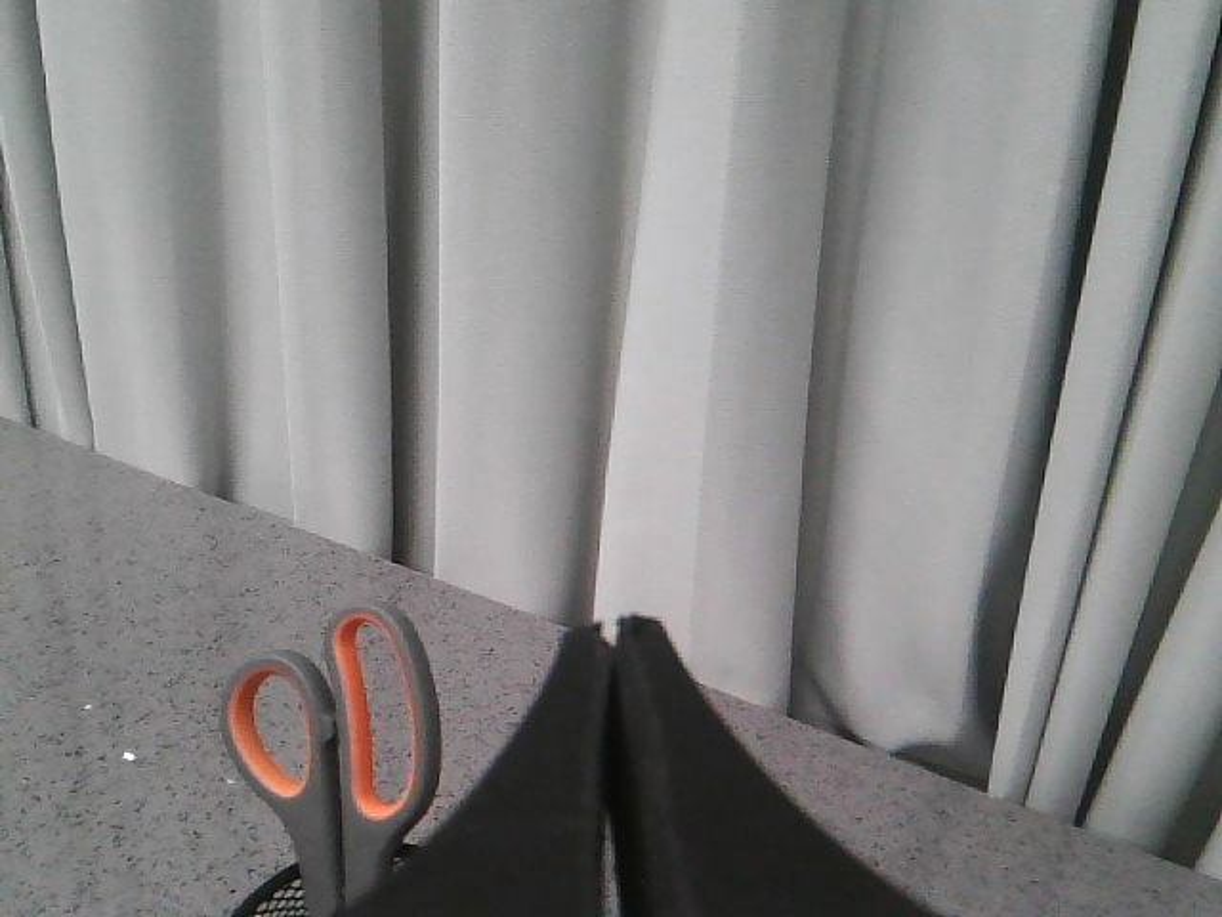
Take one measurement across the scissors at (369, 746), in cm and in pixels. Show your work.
Actual size ≈ 6.4 cm
Opposite edges: (266, 799), (438, 712)
Apparent size = √((438 − 266)² + (799 − 712)²) = 193 px
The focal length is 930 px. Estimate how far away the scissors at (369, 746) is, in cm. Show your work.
Distance from the camera = focal length × actual size ÷ apparent size = 930 × 6.4 ÷ 193 = 30.8 cm
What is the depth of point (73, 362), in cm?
69.8
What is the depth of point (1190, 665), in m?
0.462
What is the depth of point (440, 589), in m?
0.606
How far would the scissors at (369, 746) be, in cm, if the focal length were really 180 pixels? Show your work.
Distance from the camera = focal length × actual size ÷ apparent size = 180 × 6.4 ÷ 193 = 6.0 cm
